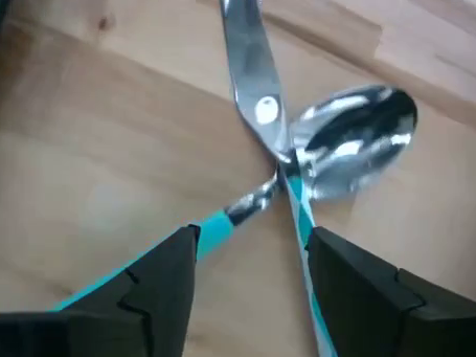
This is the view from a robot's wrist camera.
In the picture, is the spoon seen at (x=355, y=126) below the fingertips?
no

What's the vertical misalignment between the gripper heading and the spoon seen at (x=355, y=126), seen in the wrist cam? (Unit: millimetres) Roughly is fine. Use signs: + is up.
31

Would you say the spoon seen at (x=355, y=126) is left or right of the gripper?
right

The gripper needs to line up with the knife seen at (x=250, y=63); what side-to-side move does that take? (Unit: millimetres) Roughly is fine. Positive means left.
2

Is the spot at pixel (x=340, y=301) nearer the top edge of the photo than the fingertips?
no

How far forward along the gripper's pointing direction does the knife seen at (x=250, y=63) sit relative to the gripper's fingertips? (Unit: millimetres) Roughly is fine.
54

